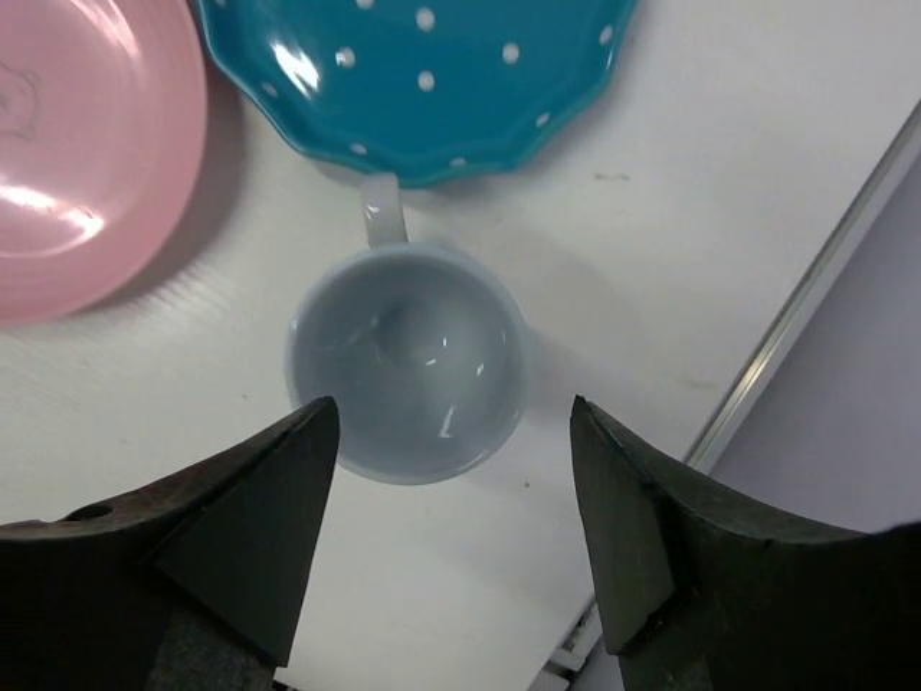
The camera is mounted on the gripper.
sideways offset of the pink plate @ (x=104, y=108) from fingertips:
0.161m to the left
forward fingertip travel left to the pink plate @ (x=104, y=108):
0.158m
